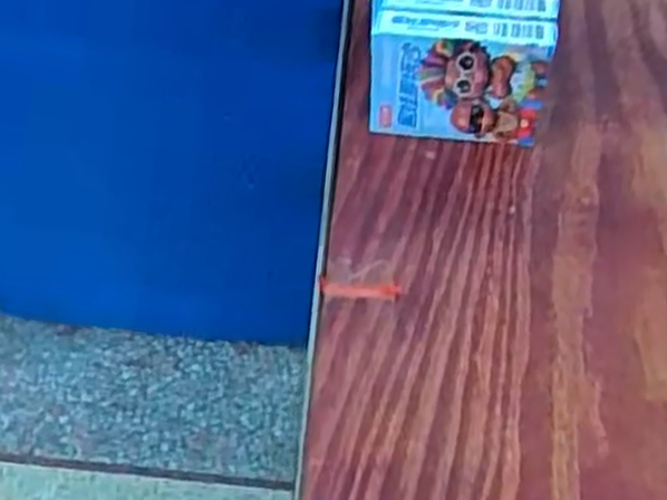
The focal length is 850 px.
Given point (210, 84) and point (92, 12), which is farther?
point (210, 84)

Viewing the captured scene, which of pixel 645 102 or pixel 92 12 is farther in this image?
pixel 92 12

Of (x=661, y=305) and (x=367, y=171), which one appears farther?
(x=367, y=171)

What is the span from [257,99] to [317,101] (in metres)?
0.066

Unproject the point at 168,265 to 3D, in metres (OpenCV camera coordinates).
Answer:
(-0.218, 0.020, 1.117)

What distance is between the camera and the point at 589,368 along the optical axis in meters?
0.378

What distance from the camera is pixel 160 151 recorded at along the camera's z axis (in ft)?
3.269

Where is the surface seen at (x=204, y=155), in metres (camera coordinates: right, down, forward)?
(-0.152, -0.111, 0.997)

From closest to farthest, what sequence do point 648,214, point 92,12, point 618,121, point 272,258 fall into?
point 648,214 → point 618,121 → point 92,12 → point 272,258

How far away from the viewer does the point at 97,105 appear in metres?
0.944

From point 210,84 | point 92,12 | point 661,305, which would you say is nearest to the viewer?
point 661,305

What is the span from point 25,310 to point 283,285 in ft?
1.221

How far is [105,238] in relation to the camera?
3.596 ft

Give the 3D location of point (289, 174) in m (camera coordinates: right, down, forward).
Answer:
(-0.053, -0.090, 1.017)

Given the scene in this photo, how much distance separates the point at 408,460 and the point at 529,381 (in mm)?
67

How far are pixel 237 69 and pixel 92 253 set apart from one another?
14.16 inches

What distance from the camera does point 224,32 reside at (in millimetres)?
859

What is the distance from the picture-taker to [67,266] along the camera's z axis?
112.6 cm

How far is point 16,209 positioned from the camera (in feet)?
3.519

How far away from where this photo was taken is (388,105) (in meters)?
0.472

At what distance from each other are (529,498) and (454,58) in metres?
0.223

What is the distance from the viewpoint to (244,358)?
1.150 metres

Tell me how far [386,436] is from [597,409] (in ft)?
0.302
